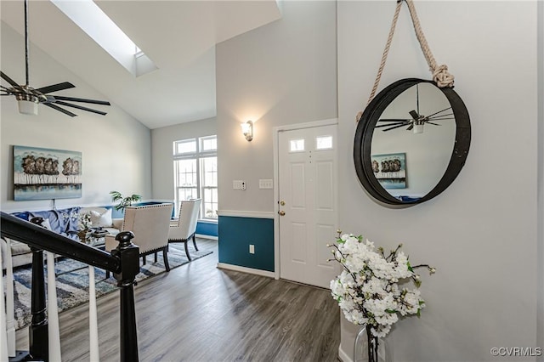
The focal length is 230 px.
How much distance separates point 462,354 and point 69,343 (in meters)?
2.68

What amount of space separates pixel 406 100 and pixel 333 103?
5.03ft

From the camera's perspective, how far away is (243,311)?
2.28 m

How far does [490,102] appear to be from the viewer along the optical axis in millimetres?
1065

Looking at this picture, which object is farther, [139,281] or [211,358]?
[139,281]

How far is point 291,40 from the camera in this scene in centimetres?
296

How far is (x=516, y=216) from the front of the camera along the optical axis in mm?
1017

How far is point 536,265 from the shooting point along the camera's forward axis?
0.98 m

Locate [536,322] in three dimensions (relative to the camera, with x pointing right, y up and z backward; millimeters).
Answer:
(1138, -608, -983)

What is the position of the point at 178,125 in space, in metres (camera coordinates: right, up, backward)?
(-2.42, 1.44, -5.90)

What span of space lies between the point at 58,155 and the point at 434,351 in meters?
6.26

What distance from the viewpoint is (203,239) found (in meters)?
5.36

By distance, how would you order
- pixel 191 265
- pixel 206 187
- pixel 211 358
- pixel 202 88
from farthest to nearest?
pixel 206 187 > pixel 202 88 > pixel 191 265 > pixel 211 358

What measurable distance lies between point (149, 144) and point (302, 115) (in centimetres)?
511

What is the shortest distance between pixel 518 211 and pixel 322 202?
187 centimetres

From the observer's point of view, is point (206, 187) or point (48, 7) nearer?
point (48, 7)

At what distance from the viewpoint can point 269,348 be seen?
1.78 m

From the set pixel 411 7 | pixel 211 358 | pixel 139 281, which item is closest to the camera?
pixel 411 7

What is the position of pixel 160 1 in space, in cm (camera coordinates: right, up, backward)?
(-146, 234, -298)

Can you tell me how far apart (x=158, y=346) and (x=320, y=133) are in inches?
103

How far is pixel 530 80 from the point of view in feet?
3.23

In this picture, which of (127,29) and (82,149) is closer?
(127,29)

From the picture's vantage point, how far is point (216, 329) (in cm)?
200
